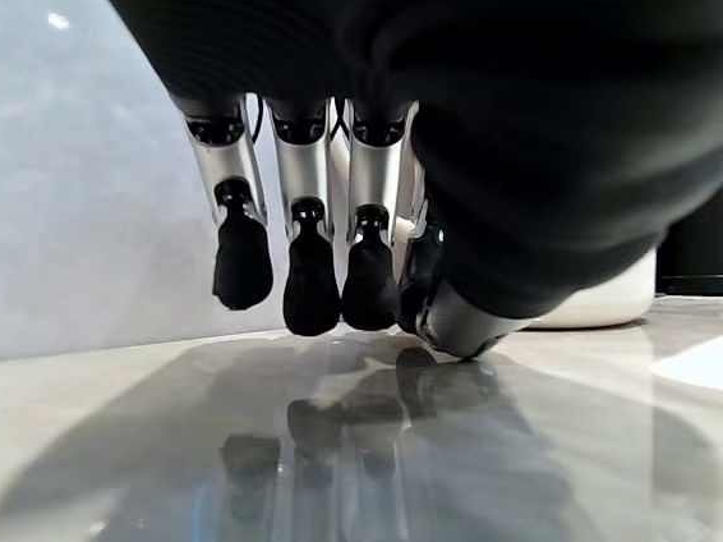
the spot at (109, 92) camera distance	16.1 centimeters
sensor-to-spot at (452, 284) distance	9.5 centimeters
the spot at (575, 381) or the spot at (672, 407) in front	the spot at (672, 407)
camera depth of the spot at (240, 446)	8.1 centimeters
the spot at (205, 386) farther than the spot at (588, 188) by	6.3 centimeters
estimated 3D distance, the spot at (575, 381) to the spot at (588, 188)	7.1 centimeters
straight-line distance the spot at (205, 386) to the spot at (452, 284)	8.3 centimeters
